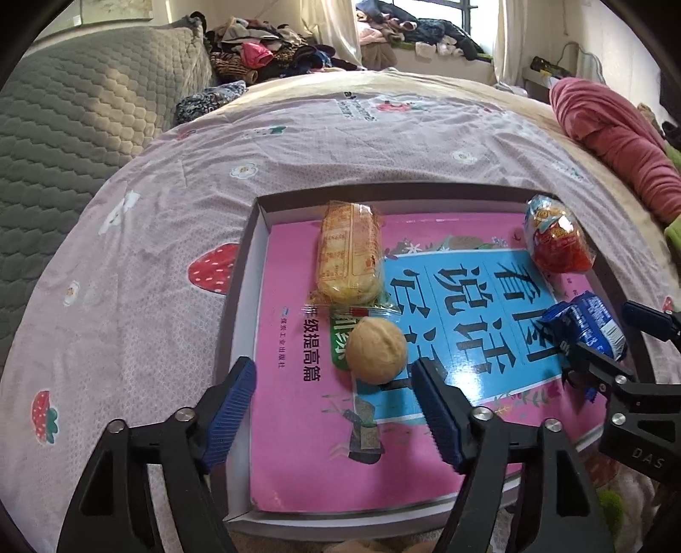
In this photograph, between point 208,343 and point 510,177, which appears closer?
point 208,343

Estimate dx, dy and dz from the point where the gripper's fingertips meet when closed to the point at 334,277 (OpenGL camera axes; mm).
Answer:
(-1, 43, -23)

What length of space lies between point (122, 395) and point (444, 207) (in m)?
0.307

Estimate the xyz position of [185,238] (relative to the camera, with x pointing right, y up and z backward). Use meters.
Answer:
(-0.148, 0.053, -0.225)

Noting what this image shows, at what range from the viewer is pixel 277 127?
37.0 centimetres

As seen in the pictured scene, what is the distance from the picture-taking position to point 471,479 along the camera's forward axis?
0.154 ft

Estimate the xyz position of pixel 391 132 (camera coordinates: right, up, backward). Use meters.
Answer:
(0.079, 0.226, -0.321)

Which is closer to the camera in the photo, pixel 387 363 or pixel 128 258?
pixel 387 363

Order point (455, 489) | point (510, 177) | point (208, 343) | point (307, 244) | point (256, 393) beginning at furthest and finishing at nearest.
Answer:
point (510, 177) > point (307, 244) > point (208, 343) > point (256, 393) > point (455, 489)

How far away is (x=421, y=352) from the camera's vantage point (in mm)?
147

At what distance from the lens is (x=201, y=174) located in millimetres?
299

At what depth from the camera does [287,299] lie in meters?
0.176

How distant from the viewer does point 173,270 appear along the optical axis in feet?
0.663

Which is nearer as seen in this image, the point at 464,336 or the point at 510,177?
the point at 464,336

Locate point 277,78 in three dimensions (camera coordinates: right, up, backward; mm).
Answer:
(-327, 1188, -1078)

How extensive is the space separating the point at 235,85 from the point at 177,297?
115.8 cm

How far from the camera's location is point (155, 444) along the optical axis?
5.9 centimetres

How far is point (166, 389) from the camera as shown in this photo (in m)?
0.141

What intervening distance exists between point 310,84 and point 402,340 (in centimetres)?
102.1

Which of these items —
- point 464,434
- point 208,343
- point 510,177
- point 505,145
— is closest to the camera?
point 464,434

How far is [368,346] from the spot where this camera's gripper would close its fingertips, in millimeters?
19

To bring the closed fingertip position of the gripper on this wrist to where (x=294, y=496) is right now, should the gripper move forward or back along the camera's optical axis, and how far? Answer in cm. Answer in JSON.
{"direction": "back", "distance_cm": 2.7}

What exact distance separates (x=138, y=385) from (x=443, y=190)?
0.291m

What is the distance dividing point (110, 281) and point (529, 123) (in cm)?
85.8

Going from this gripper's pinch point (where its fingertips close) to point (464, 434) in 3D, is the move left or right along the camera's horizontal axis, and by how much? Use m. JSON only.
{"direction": "right", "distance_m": 0.039}

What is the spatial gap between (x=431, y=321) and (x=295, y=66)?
5.414 ft

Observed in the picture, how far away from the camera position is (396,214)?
216 mm
